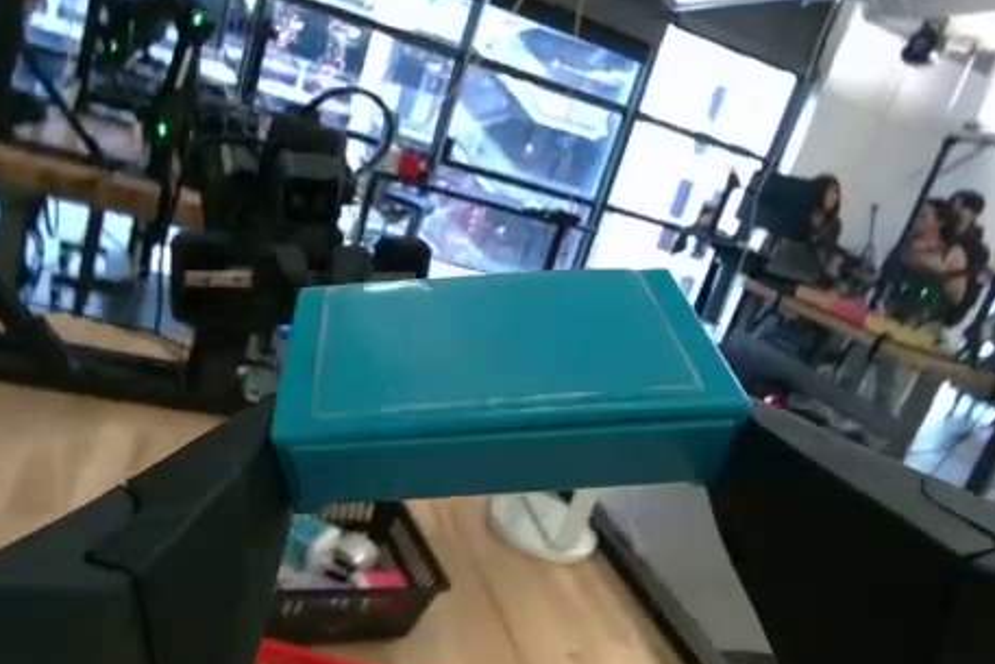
- the teal box at pixel <504, 392> major axis length: 6.2 centimeters
